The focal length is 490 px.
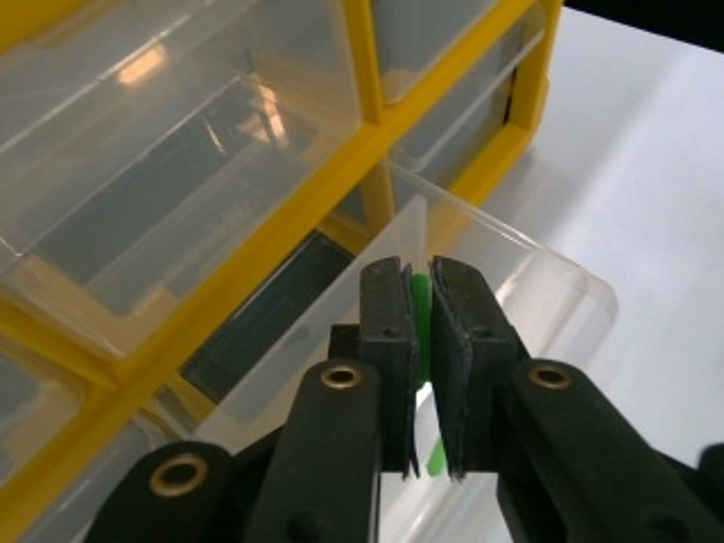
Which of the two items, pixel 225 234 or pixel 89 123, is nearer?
pixel 89 123

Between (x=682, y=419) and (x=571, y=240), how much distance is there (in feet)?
0.349

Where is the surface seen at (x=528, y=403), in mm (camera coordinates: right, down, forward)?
(23, 18, 66)

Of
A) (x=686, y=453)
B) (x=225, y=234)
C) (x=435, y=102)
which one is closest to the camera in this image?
(x=225, y=234)

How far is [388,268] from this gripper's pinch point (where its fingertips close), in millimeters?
16

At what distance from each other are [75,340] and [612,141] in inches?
12.45

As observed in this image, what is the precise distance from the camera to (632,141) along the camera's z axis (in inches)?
12.24

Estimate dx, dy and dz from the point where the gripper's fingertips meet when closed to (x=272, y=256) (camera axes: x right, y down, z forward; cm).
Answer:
(-4.0, -1.2, 5.0)

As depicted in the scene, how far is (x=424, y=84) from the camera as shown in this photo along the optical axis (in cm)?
18.7

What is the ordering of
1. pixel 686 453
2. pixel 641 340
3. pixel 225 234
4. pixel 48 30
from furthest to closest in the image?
pixel 641 340 → pixel 686 453 → pixel 225 234 → pixel 48 30

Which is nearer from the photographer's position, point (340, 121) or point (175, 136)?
point (175, 136)

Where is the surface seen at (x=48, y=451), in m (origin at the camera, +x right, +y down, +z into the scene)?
(-0.083, 0.048, 0.131)

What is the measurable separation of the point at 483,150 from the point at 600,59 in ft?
0.466

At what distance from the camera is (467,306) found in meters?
0.086

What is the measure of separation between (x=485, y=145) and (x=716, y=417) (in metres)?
0.182

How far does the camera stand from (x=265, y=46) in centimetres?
12.9

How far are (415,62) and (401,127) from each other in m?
0.024

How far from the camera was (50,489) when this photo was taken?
0.132 meters

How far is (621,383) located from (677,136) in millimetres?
174

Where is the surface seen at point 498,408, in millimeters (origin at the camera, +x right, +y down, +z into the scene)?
(22, 22, 78)

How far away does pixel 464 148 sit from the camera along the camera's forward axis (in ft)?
0.904

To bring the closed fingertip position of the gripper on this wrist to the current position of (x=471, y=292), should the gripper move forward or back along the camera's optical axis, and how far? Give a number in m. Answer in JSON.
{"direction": "back", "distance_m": 0.022}

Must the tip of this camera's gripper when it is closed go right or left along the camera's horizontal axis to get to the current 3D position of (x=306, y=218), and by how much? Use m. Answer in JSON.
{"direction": "left", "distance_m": 0.030}

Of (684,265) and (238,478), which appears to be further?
(684,265)

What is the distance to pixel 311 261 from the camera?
274 millimetres

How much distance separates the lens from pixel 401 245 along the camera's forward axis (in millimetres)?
194

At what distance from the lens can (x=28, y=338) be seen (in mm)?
108
